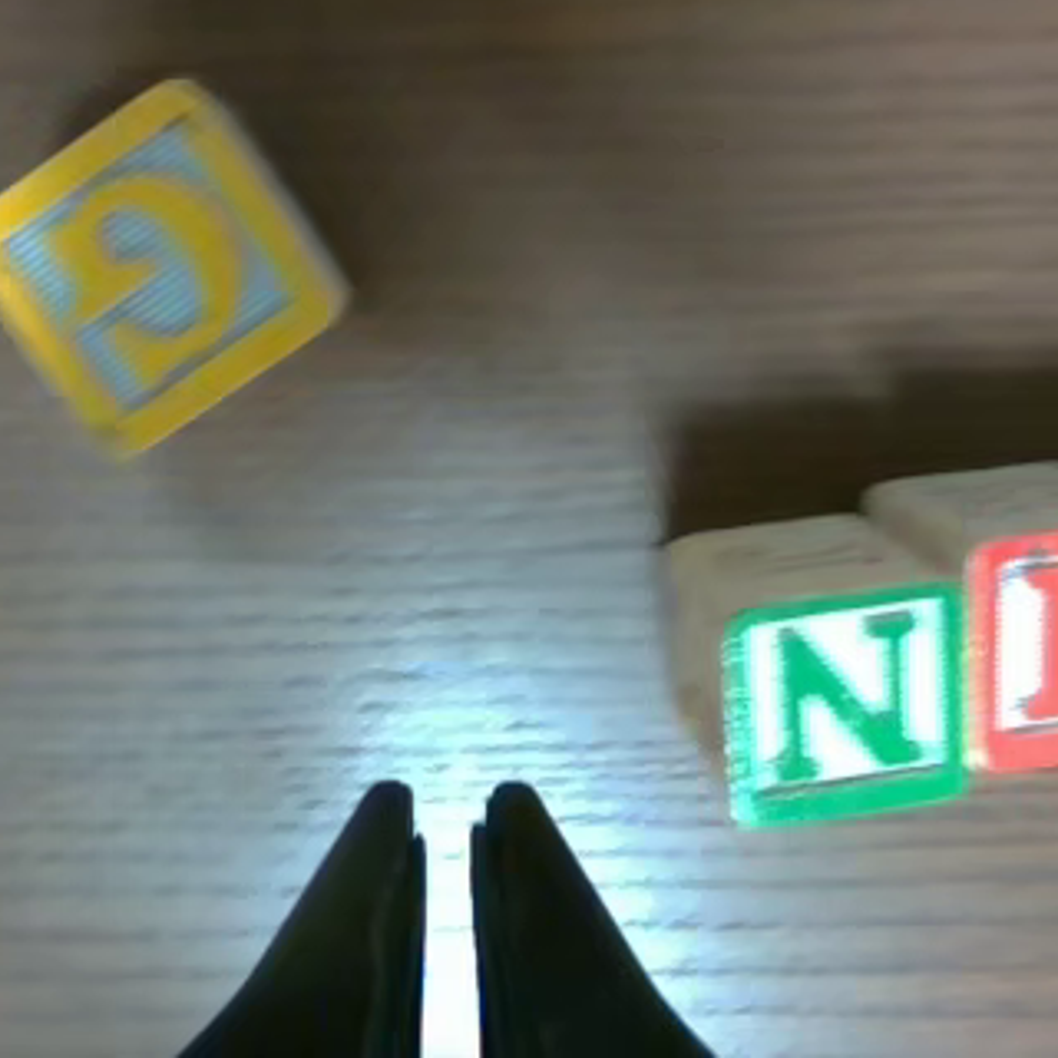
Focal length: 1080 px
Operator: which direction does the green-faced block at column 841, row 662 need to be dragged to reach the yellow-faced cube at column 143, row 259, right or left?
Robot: Left
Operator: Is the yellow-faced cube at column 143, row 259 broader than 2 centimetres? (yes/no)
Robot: Yes
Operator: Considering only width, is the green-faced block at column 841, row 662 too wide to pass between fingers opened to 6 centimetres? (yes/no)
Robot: No
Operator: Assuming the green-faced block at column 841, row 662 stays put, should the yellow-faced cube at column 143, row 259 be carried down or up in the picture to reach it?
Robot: Down
